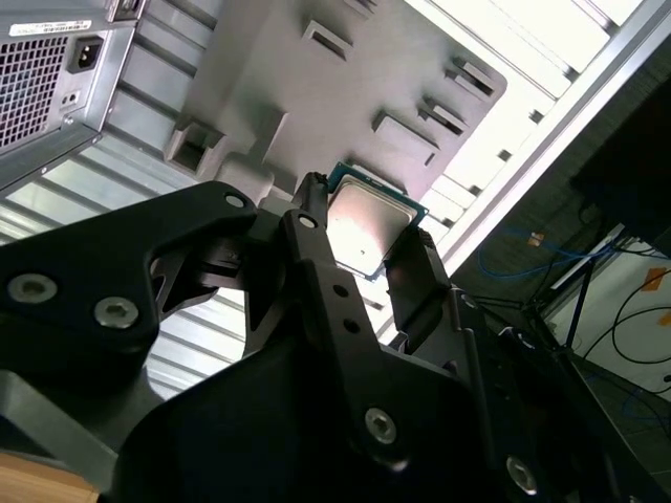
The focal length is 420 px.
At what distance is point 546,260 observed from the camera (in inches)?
56.35

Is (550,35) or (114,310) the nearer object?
(114,310)

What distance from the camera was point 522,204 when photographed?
1.326m

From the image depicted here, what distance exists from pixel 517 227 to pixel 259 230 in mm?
1407

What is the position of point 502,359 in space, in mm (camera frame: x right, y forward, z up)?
(39, 96, -26)

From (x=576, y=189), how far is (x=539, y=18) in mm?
1152

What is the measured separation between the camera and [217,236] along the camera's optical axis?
101mm

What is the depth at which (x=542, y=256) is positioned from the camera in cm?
142.4

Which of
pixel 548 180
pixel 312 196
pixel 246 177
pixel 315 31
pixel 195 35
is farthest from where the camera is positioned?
pixel 548 180

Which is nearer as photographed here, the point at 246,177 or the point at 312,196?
the point at 312,196

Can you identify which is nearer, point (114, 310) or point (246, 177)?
point (114, 310)

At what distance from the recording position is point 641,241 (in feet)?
3.266

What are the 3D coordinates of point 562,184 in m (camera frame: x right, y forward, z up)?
(0.714, 1.290, 0.201)

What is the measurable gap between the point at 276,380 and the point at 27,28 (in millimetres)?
218

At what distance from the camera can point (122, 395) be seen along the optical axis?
64mm

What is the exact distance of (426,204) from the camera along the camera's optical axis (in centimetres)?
39.3

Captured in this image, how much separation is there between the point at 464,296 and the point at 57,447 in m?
0.102

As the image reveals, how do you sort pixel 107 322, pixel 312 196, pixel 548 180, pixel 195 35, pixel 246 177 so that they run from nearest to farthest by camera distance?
pixel 107 322 → pixel 312 196 → pixel 246 177 → pixel 195 35 → pixel 548 180

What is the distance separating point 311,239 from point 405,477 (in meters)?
0.059

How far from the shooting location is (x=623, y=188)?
3.635 feet

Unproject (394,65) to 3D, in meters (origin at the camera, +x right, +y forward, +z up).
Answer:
(0.047, 0.323, 0.144)

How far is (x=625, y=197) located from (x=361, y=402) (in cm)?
128.4

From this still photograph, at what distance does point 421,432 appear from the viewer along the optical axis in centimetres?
7.3
